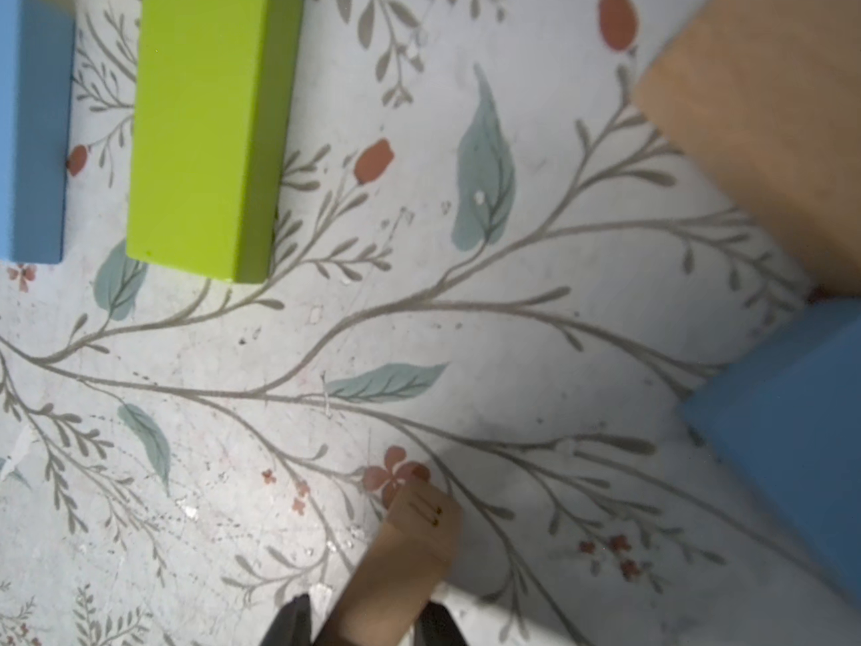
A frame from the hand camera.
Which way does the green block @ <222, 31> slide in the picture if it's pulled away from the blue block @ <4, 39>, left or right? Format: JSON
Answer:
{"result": "right"}
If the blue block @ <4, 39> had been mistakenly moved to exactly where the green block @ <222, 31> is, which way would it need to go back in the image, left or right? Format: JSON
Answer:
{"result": "left"}
